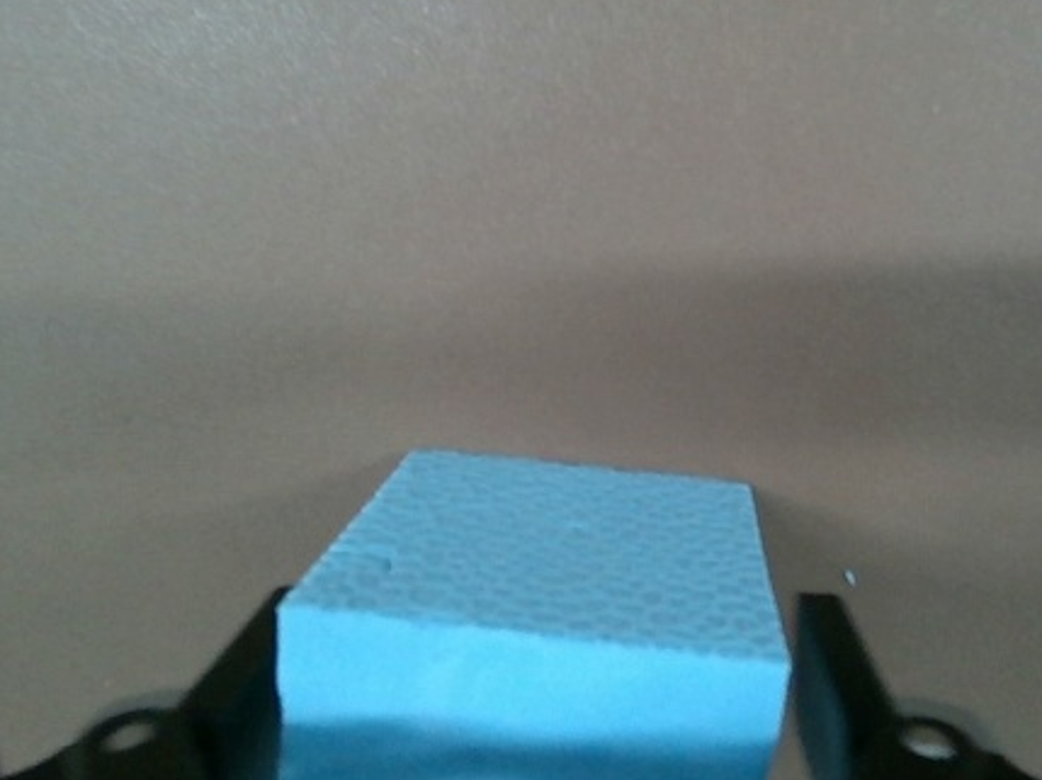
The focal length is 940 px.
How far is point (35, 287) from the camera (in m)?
0.17
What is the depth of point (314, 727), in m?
0.11
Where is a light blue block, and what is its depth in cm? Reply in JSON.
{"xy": [533, 657], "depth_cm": 11.0}
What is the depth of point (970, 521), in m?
0.17
